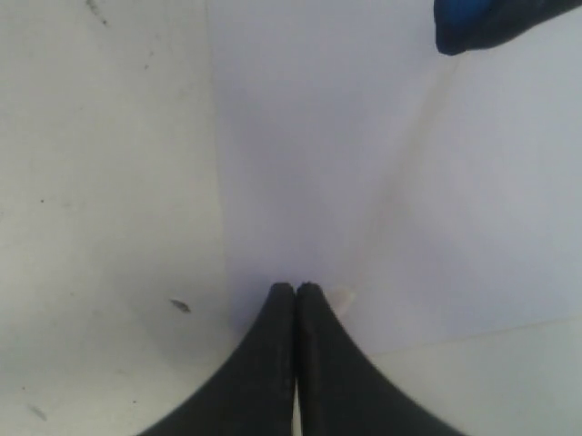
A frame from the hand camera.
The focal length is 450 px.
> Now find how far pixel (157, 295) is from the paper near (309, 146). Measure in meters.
0.058 m
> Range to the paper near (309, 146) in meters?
0.128 m
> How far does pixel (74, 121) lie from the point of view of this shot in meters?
0.112 m
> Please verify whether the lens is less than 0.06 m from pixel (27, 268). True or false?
False
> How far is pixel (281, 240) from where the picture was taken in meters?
0.127 m
